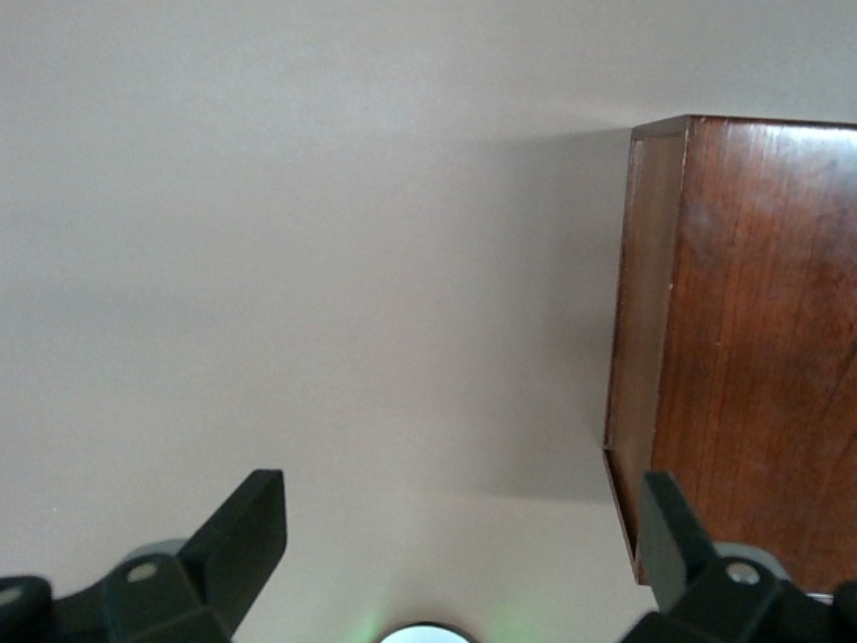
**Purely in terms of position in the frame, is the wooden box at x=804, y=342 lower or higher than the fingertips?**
higher

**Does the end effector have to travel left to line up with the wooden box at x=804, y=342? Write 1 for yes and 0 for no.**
0

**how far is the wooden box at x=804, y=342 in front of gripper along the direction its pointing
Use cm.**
roughly 24.9 cm

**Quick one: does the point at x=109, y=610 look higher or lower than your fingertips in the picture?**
lower

